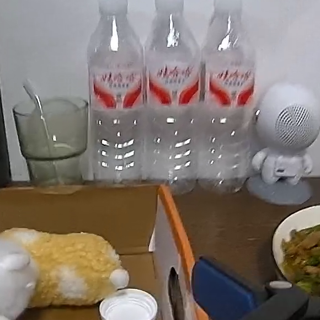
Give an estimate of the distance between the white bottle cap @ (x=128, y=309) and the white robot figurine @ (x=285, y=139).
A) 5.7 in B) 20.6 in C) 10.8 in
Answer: C
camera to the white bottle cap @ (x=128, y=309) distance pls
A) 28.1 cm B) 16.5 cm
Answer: A
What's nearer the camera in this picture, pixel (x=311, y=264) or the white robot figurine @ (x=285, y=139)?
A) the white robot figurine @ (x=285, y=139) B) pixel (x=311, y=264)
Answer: B
